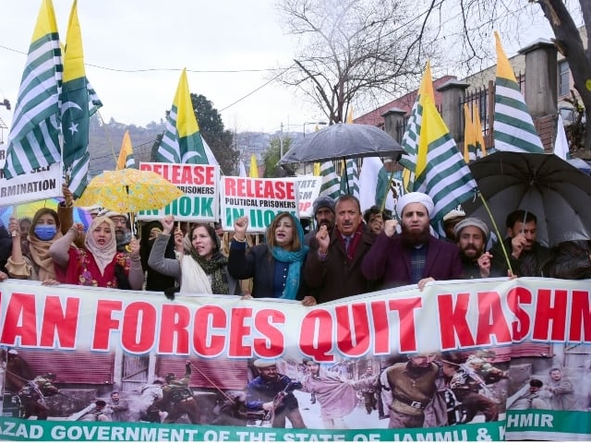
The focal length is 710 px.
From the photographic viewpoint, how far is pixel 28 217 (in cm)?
751

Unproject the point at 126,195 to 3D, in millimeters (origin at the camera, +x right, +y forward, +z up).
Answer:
(-1292, 5378, 201)

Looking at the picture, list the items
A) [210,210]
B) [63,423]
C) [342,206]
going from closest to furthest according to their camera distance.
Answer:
[63,423]
[342,206]
[210,210]

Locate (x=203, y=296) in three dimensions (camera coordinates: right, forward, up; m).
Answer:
(-0.62, 4.78, -0.51)

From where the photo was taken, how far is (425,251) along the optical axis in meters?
4.79

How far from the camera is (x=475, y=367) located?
4.56m

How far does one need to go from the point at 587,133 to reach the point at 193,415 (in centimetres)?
930

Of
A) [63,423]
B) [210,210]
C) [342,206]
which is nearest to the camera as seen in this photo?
[63,423]

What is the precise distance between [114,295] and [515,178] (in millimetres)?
3049

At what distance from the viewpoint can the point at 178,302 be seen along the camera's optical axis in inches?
187

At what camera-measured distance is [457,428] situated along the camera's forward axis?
4.49 metres

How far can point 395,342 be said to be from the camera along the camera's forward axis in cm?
461

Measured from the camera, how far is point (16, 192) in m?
5.11

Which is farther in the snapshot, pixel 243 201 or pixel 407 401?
pixel 243 201

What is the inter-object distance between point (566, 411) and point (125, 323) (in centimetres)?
305

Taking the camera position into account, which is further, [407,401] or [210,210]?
[210,210]

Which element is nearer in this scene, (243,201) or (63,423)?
(63,423)

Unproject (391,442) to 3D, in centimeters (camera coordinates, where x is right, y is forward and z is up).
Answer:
(60, 448, -138)

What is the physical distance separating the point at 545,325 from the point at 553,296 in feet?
0.66

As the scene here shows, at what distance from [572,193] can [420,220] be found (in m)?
1.27

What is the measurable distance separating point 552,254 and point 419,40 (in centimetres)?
872

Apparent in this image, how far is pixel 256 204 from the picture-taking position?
20.8ft

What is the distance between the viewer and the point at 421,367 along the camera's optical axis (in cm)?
455
